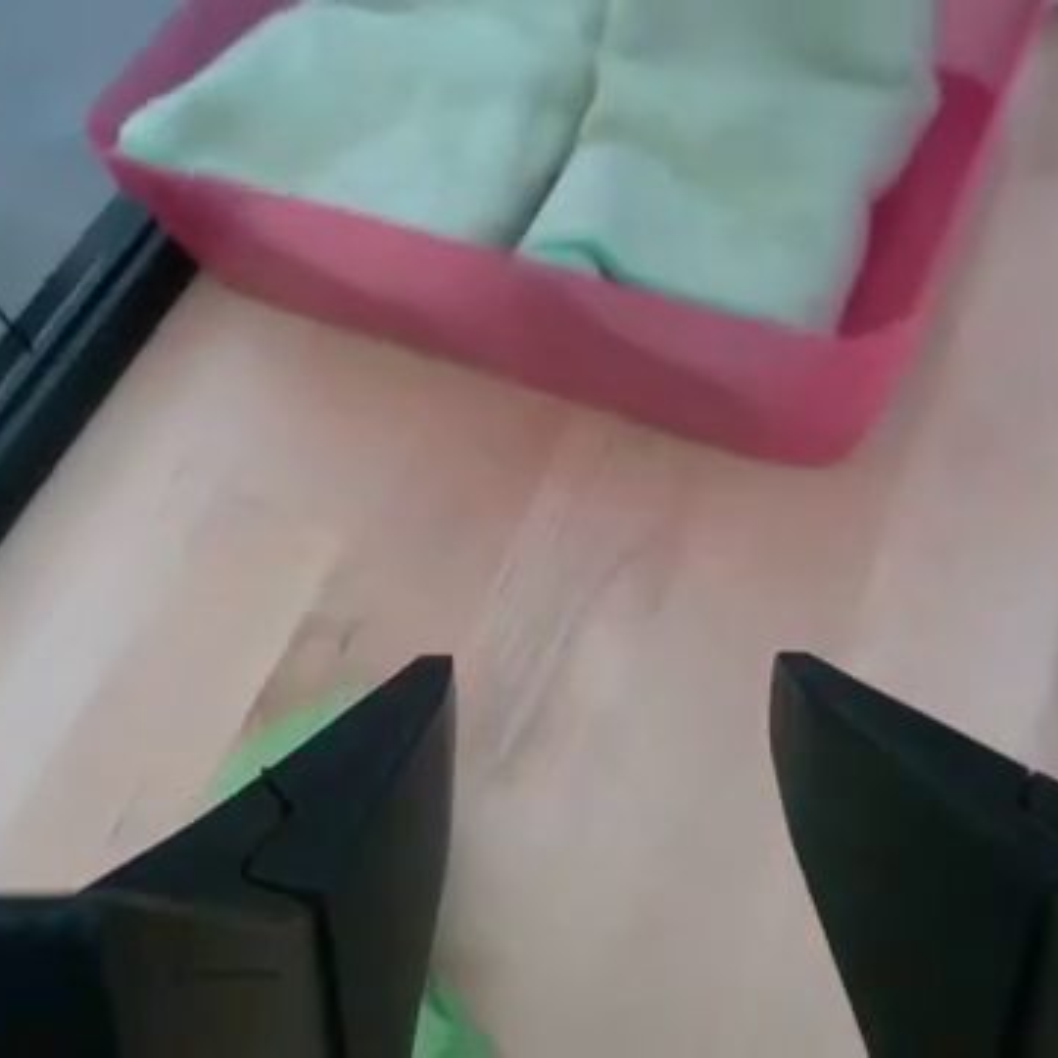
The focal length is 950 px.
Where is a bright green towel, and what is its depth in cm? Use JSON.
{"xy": [389, 107], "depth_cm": 31.3}
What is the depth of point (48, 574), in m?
0.296
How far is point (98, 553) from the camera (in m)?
0.297
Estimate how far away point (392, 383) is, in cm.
30.6
